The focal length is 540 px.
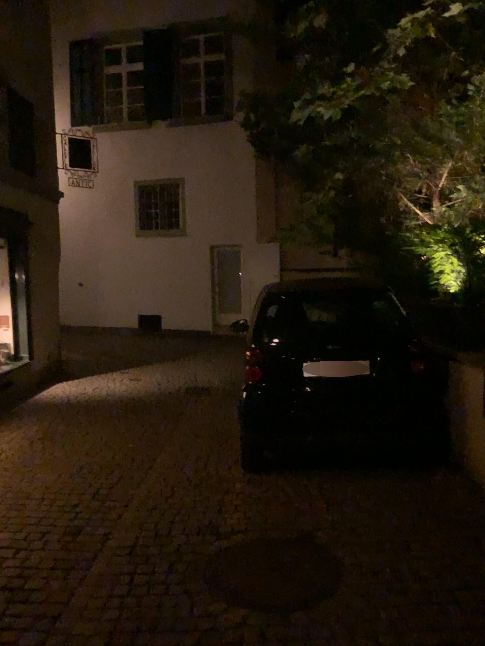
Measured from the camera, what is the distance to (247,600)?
260 centimetres

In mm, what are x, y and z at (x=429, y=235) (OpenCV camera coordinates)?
(1578, -682, 4512)

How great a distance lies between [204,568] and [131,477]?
1547mm

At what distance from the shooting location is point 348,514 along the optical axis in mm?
3455

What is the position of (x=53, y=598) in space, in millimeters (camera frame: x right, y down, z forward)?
(-944, 1416, 2695)

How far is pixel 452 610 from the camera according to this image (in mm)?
2445

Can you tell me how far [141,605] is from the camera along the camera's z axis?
2611 millimetres

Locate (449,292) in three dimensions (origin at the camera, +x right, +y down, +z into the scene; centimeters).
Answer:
(177, -20, 457)

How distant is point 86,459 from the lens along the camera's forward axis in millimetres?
4703

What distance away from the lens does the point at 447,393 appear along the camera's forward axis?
4.48m

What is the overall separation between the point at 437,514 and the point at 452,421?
1135mm

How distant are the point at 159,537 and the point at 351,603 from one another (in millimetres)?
1257

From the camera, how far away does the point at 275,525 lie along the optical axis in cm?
339

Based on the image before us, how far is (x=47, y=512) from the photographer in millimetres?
3668

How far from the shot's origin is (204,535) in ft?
10.8
